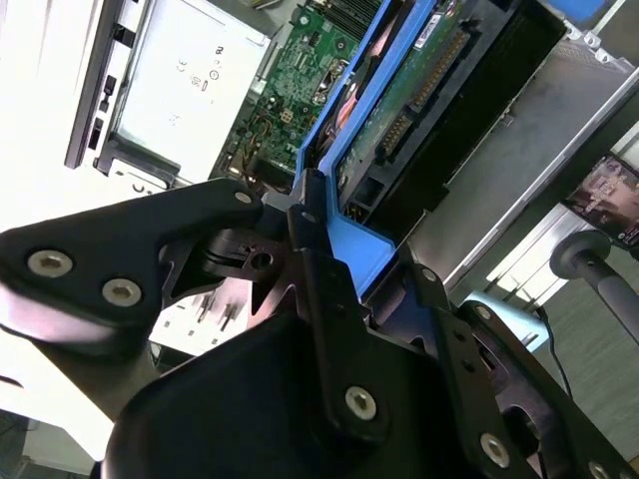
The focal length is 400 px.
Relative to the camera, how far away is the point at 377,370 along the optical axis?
74 millimetres

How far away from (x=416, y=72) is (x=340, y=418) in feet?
0.355

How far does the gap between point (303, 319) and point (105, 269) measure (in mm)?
39

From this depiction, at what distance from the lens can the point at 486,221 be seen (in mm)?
358

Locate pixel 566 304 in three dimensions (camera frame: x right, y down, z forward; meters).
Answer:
(1.091, 0.298, 1.724)

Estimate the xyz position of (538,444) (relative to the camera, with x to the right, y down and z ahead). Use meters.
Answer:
(0.051, 0.048, 0.090)

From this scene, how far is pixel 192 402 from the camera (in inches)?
2.36

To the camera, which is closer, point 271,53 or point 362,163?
point 362,163

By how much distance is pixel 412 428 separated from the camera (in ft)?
0.239

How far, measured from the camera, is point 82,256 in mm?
71

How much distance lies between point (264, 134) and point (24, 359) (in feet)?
1.312

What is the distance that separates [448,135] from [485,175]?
1.045ft

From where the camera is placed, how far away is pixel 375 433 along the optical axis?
62 millimetres

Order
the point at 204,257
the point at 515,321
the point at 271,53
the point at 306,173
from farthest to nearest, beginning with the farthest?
the point at 515,321
the point at 271,53
the point at 306,173
the point at 204,257

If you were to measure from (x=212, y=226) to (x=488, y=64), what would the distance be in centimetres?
9.3

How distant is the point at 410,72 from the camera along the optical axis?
0.133 meters

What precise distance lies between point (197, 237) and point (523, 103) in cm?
42.8

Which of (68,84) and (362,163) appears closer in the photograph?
(362,163)

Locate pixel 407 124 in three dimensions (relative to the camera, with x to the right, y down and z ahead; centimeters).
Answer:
(2.9, -3.7, 12.8)

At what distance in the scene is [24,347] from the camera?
6.5 centimetres

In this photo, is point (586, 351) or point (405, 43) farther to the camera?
point (586, 351)

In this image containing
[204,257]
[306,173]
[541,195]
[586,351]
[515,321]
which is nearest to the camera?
[204,257]

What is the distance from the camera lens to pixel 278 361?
7.4 cm
